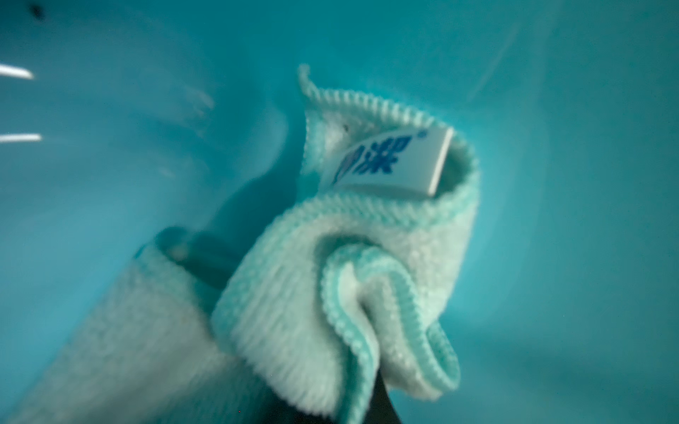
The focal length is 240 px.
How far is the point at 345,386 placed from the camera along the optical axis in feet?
0.219

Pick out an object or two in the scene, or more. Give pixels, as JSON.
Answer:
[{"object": "cloth", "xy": [331, 275]}]

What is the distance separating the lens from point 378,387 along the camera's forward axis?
67 mm

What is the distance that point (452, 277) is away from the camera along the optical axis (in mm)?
75

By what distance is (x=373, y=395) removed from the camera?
0.064 metres

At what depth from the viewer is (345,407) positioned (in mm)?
61
